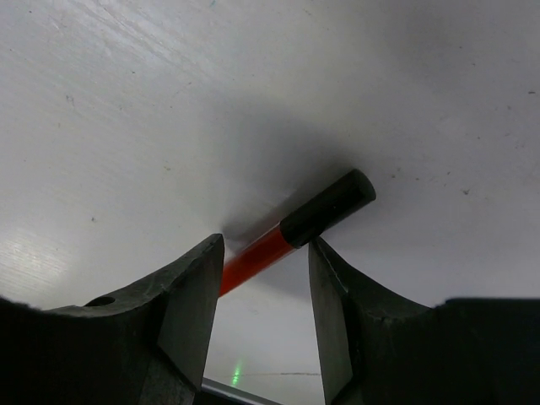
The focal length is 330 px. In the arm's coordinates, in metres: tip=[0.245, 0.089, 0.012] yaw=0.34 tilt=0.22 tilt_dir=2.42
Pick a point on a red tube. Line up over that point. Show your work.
Red tube: at (271, 246)
Spot straight below the gripper: (264, 242)
Error right in the picture ≈ 0.004 m
Error up in the picture ≈ 0.005 m
Picture right, in the arm's axes = (cos(yaw), sin(yaw)) = (cos(0.34), sin(0.34)) = (0.943, 0.333)
Picture up, in the arm's axes = (-sin(yaw), cos(yaw)) = (-0.333, 0.943)
Move = error right · picture right + error up · picture up = 0.004 · (0.943, 0.333) + 0.005 · (-0.333, 0.943) = (0.002, 0.006) m
Goal = tip + move = (0.245, 0.089) + (0.002, 0.006) = (0.247, 0.095) m
Distance to move = √(0.002² + 0.006²) = 0.006 m
Lined up before moving (within 0.02 m)? 0.006 < 0.02, so yes
